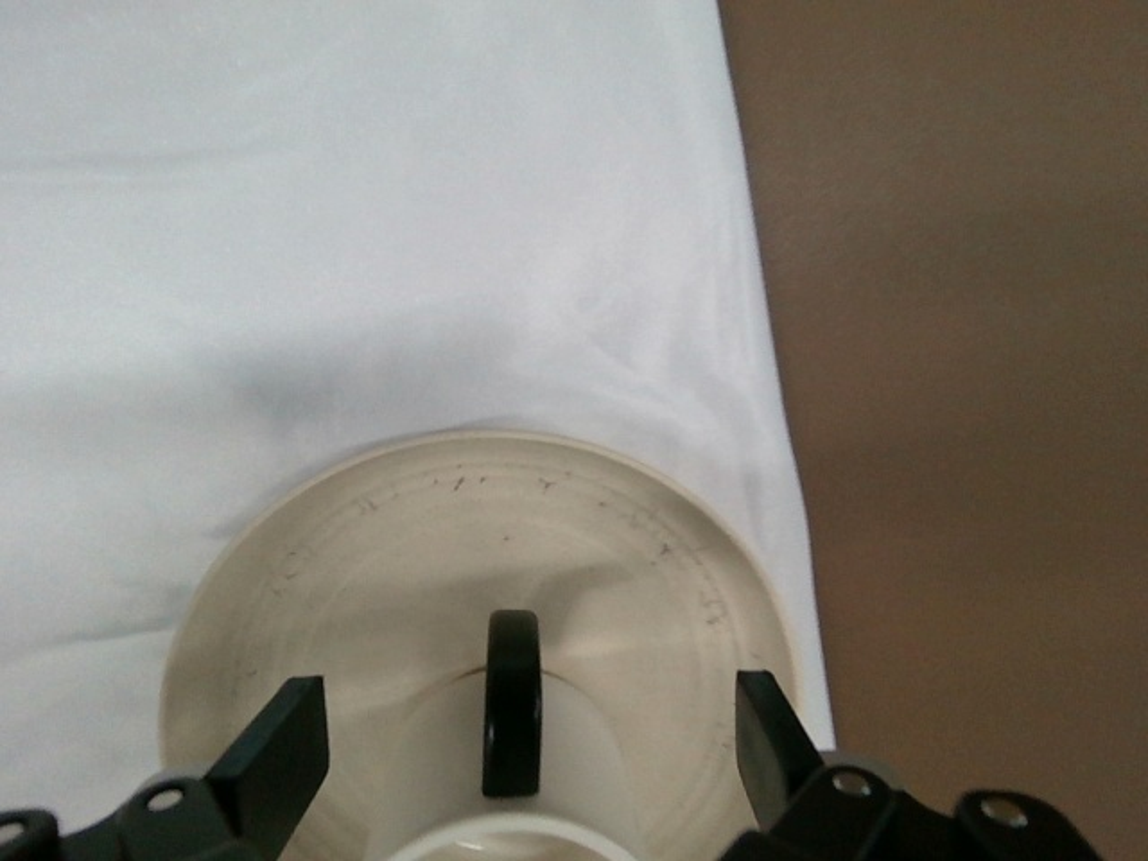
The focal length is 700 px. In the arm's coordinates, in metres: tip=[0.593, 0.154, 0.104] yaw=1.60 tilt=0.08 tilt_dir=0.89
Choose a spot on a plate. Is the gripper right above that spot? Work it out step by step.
Plate: pixel (368, 582)
Where the gripper would land: (530, 551)
Offset right in the picture ≈ -0.059 m
Offset up in the picture ≈ -0.009 m
Picture right, in the arm's axes = (cos(yaw), sin(yaw)) = (cos(1.60), sin(1.60)) = (-0.029, 1.000)
Picture up, in the arm's axes = (-sin(yaw), cos(yaw)) = (-1.000, -0.029)
Move = offset right × picture right + offset up × picture up = -0.059 × (-0.029, 1.000) + (-0.009) × (-1.000, -0.029) = (0.011, -0.059) m
Goal = tip + move = (0.593, 0.154) + (0.011, -0.059) = (0.604, 0.095) m
Length of the move = √(0.011² + (-0.059)²) = 0.060 m
Lined up (within 0.02 m)? 0.060 ≥ 0.02, so no
